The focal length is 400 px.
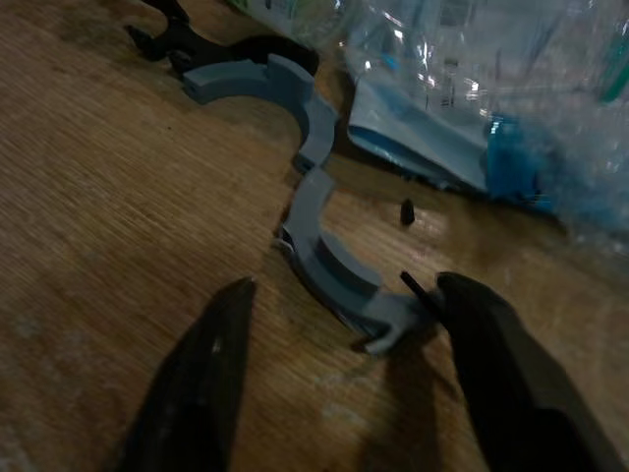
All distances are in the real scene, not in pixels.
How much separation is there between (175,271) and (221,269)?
14mm

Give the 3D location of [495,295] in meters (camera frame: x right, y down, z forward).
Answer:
(0.042, 0.015, 0.092)

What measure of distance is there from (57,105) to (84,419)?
128mm

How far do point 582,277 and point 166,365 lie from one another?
12.8 centimetres

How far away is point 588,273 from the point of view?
129 mm

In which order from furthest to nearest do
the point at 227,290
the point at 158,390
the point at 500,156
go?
the point at 500,156
the point at 227,290
the point at 158,390

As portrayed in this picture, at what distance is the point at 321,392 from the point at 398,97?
0.11 m

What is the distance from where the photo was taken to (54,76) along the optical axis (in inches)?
6.88

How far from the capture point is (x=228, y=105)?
0.17m

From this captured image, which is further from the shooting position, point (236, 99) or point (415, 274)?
point (236, 99)

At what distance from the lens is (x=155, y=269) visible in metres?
0.12

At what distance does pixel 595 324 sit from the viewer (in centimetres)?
11.9

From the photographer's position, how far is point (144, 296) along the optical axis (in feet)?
0.38

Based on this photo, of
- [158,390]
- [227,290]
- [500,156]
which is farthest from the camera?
[500,156]

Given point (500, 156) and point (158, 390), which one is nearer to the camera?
point (158, 390)

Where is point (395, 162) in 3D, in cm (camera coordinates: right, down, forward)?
(3.1, -2.6, 15.1)

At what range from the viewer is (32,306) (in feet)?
0.36

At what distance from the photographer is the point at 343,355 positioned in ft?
0.36

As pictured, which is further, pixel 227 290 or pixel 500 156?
pixel 500 156

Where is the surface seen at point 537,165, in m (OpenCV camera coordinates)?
(0.074, -0.022, 0.132)

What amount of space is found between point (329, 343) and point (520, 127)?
9.7 centimetres

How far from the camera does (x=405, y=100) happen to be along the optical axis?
0.15 meters
